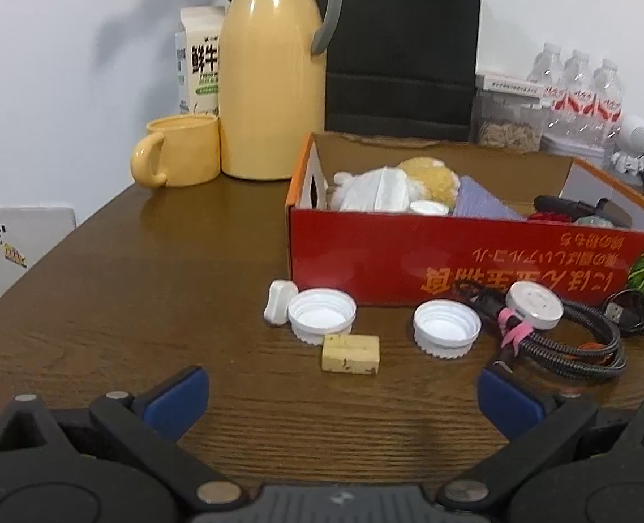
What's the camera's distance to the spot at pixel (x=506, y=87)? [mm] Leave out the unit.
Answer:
523
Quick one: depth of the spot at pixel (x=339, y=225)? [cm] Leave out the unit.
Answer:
25
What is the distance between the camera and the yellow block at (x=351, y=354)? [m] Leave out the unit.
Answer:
0.23
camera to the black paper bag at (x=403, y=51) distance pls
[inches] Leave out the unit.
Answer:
22
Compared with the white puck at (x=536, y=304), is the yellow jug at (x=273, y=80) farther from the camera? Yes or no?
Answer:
yes
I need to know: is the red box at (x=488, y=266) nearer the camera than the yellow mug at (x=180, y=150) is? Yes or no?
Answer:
yes
